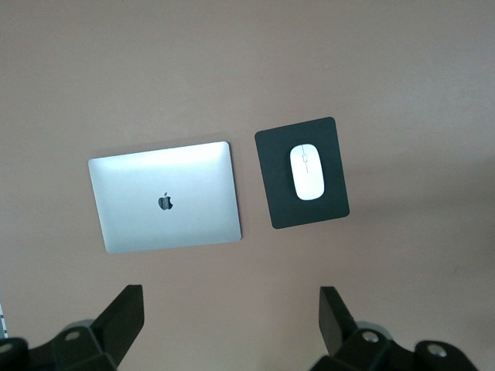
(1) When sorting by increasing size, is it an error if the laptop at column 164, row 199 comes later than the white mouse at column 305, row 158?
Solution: No.
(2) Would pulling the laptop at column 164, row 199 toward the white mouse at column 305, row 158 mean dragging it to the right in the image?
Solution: Yes.
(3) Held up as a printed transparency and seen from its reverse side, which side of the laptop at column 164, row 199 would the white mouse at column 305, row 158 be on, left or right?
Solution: Left.
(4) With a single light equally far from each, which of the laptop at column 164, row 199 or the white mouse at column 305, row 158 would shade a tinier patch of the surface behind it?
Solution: The white mouse.
